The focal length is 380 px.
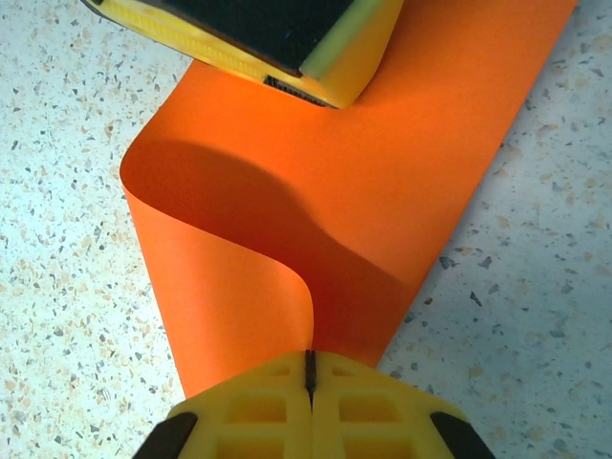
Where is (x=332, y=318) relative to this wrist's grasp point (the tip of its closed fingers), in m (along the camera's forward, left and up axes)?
(0.013, -0.006, 0.010)

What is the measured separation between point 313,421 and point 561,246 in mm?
77

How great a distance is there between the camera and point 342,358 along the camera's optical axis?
0.085 m

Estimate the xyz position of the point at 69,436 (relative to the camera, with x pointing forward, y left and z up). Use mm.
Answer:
(137, 88, -75)

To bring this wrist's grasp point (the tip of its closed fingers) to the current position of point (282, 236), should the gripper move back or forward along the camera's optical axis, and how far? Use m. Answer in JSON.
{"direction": "forward", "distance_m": 0.019}

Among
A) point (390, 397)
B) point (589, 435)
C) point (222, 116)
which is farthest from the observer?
point (222, 116)

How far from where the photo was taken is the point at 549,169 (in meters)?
0.096

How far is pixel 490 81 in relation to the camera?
96 millimetres

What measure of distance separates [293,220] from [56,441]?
12.5 cm

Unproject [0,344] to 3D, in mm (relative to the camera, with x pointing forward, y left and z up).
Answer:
(148, 123, -45)

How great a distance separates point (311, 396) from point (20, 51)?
176mm

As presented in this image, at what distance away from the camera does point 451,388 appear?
0.101 metres

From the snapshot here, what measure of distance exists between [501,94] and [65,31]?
0.157m

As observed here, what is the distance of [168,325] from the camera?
11.7cm

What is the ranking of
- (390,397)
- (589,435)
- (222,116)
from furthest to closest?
(222,116) > (589,435) > (390,397)

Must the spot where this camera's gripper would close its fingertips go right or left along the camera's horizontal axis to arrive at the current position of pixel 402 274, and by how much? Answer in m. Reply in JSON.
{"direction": "right", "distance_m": 0.024}

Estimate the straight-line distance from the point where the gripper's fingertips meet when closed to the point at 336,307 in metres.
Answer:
0.020

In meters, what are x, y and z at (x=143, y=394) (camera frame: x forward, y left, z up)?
(0.129, 0.057, -0.056)

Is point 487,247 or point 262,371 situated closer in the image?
point 262,371

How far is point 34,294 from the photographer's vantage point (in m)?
0.144

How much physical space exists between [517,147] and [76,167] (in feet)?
0.489

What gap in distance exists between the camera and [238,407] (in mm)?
70

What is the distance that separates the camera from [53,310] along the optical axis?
141 mm

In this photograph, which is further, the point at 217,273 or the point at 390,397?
the point at 217,273

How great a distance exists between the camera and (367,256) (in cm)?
10.4

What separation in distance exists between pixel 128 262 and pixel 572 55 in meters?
0.148
